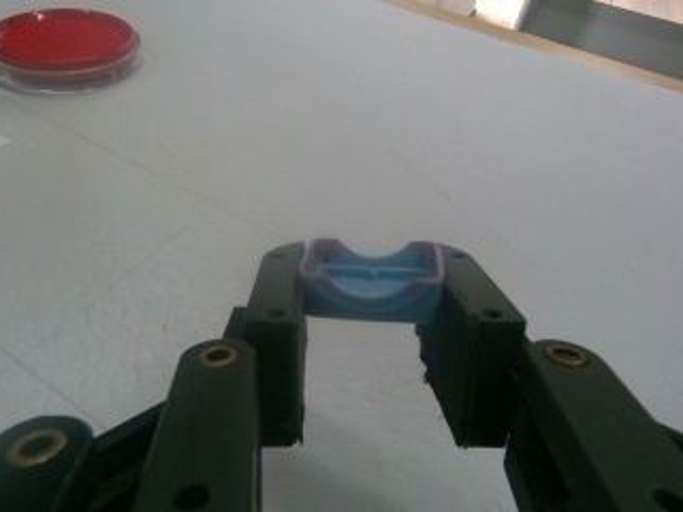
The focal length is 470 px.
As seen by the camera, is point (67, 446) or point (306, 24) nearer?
point (67, 446)

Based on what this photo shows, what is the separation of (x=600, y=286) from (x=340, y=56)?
0.217m

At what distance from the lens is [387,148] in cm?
24.3

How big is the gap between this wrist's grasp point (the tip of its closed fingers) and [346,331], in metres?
0.051

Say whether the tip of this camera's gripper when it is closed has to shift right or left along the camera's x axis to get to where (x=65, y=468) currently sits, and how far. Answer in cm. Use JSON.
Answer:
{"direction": "left", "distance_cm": 3.4}

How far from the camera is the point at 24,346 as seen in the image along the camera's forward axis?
13.8 centimetres

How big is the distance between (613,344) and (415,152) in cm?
12.7

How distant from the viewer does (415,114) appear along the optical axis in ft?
0.895

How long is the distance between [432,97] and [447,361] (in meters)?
0.242

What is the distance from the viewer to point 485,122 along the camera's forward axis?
0.908ft

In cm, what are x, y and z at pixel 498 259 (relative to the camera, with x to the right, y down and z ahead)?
(6.5, 0.1, 19.7)

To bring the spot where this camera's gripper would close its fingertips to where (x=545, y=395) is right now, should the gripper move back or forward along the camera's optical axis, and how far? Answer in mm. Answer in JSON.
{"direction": "back", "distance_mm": 50}

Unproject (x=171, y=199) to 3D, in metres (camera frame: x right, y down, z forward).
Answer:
(-0.072, -0.024, 0.193)

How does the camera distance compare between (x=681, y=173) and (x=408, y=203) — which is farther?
(x=681, y=173)

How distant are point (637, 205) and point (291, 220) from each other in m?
0.177

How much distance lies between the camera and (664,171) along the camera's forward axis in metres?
0.268

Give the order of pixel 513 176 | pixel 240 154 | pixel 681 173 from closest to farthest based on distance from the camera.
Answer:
pixel 240 154 → pixel 513 176 → pixel 681 173

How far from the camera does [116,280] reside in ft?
0.526

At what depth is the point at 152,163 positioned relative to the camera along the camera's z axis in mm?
207

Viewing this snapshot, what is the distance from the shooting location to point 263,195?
0.203 m

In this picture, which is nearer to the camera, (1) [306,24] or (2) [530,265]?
(2) [530,265]

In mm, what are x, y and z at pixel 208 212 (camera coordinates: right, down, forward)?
(-56, -18, 191)

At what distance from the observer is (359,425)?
0.451 feet

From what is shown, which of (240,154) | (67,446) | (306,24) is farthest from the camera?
(306,24)

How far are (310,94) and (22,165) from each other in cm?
15.3

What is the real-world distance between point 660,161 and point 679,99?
0.358ft

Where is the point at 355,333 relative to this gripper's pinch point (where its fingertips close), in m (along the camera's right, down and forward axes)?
(0.001, 0.020, 0.047)
